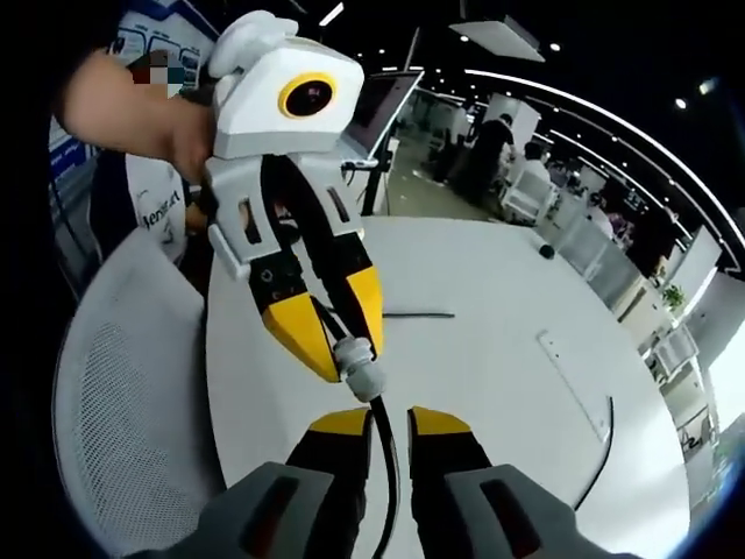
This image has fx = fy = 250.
Input: The strip or the gland: which one is farther away from the camera?
Output: the strip
Input: Longest side of the gland — how long? A rough figure will do.
Output: 32 mm
Input: Length of the straight line joining the strip near [570, 367] and the gland near [357, 360]? A rough figure will do.
Output: 516 mm
